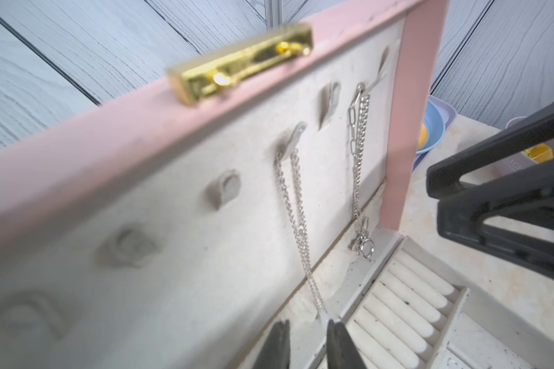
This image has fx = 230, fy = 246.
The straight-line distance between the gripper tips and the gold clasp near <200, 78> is 9.0 cm.
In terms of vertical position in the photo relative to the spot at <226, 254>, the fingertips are further down.
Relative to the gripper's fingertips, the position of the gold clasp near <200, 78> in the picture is higher.
